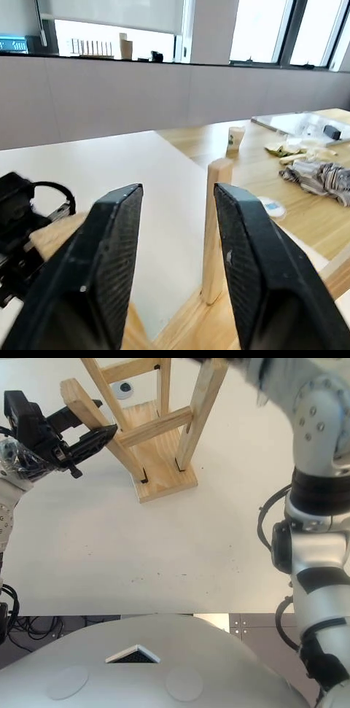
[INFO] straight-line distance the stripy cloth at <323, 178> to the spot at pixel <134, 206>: 70.6 cm.
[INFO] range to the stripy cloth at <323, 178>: 63.7 cm.
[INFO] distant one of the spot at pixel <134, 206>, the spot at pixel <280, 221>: The spot at pixel <280, 221>.
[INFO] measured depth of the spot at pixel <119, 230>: 6.8 cm.
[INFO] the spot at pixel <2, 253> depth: 22.2 cm.
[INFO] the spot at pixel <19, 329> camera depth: 4.4 cm.
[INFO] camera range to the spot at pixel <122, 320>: 7.0 cm.
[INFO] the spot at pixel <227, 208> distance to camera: 7.9 cm.
